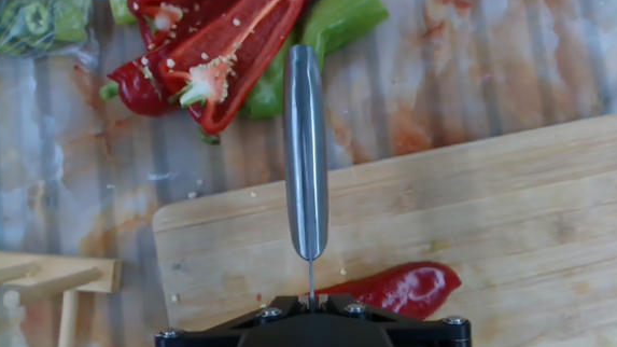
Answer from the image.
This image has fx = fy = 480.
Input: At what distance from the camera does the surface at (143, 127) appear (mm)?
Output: 355 millimeters
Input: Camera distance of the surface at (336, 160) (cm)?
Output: 34.8 centimeters
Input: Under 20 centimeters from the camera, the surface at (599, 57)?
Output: Nope
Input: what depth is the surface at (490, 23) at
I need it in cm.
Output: 35.4 centimeters
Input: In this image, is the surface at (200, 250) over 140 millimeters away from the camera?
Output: Yep
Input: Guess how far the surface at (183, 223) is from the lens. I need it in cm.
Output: 33.1 centimeters
